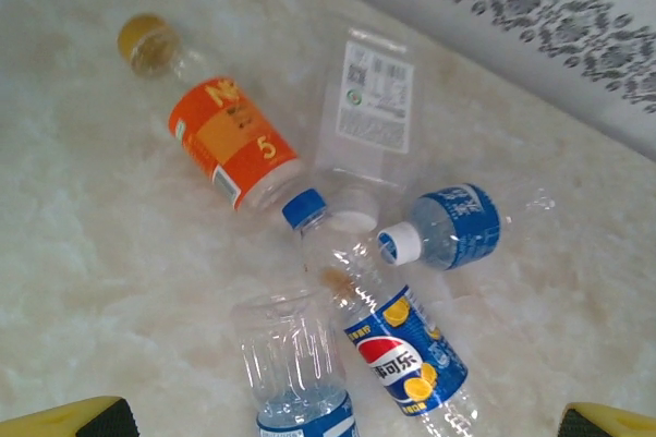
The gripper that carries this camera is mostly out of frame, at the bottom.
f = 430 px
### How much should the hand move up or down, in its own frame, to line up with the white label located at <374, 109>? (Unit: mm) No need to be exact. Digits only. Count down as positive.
-35

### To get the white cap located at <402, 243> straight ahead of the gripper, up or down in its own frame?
down

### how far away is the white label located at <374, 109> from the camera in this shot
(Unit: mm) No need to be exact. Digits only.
331

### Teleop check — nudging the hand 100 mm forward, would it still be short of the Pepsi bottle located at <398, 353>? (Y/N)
Y

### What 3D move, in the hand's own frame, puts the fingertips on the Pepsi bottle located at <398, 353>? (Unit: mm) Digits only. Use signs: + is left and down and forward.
-36, 106, 161

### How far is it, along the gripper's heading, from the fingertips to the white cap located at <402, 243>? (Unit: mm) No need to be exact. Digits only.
224

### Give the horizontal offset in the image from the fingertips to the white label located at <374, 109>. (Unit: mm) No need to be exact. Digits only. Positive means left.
-22

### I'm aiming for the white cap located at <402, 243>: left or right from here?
right

